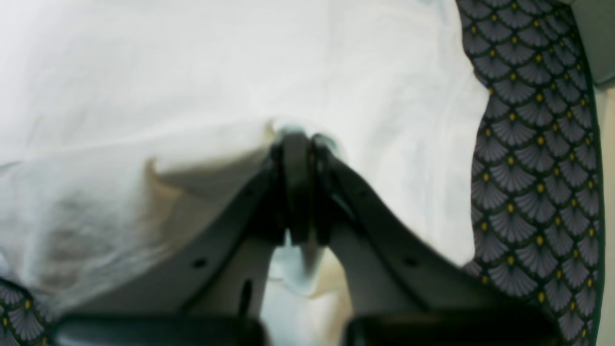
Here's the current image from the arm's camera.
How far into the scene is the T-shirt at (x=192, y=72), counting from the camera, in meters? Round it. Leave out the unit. 0.21
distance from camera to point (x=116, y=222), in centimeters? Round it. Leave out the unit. 16
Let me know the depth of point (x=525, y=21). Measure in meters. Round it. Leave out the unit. 0.25
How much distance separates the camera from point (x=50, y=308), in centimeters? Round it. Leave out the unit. 15
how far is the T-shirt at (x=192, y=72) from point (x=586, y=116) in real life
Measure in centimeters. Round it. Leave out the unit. 34
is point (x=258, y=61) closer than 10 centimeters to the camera No.
